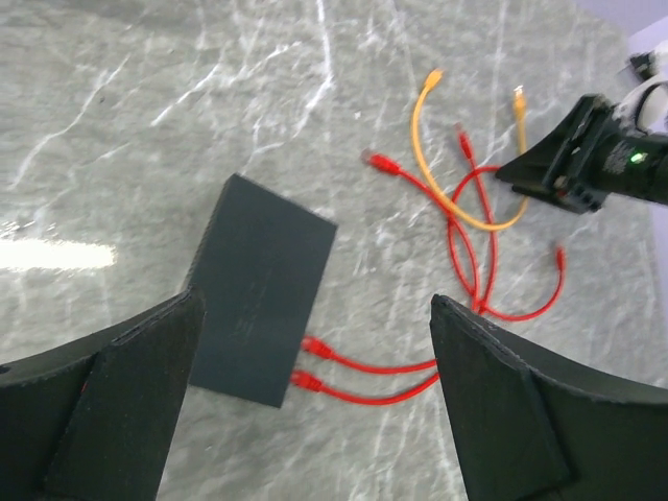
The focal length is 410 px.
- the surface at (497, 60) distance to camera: 54.2 cm
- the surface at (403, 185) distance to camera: 43.3 cm
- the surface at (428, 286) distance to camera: 43.1 cm
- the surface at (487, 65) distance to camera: 53.1 cm
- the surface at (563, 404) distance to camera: 6.4 cm
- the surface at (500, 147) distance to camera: 52.0 cm
